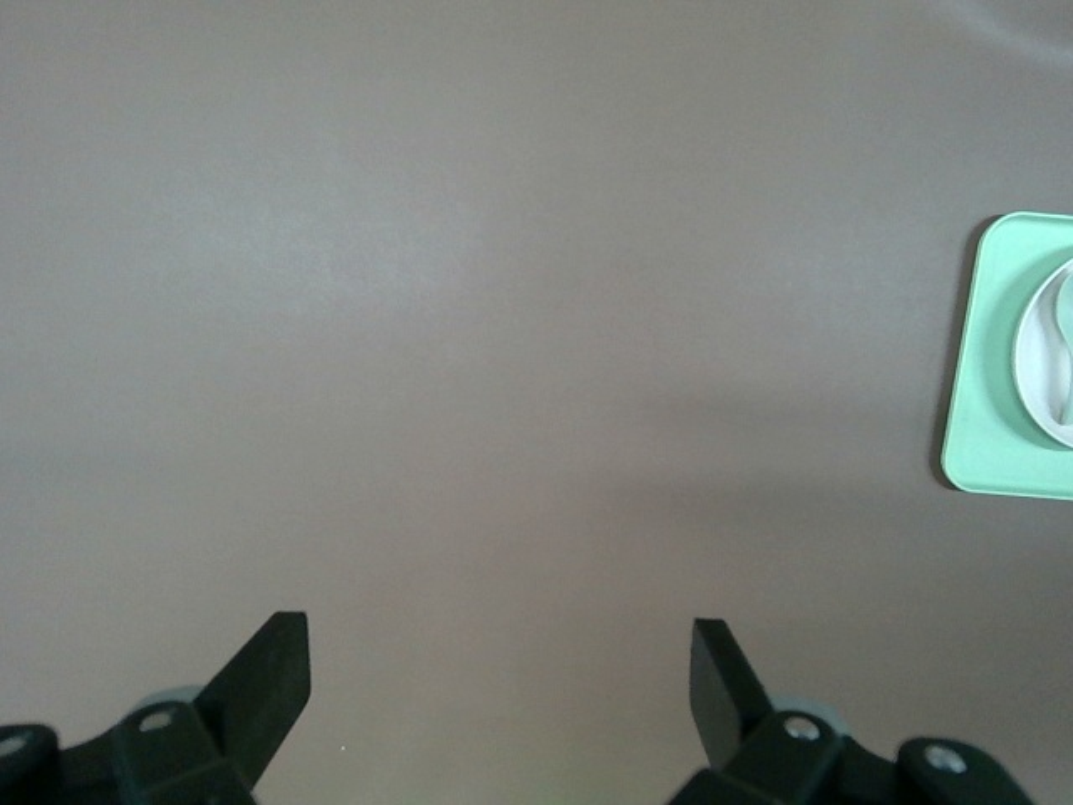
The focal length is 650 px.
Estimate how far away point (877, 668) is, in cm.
66.0
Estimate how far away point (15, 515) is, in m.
0.634
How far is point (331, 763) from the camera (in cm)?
67.2
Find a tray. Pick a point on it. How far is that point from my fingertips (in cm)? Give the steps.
Where the fingertips would meet: at (501, 655), depth ~ 16.4 cm
Tray: at (996, 451), depth ~ 62.7 cm
Forward = object depth - fingertip depth = 62.7 - 16.4 = 46.3 cm
Right of the fingertips ~ 45.3 cm
Down from the fingertips ~ -2.1 cm
Distance = sqrt(forward**2 + right**2 + down**2) = sqrt(46.3**2 + 45.3**2 + (-2.1)**2) = 64.8 cm
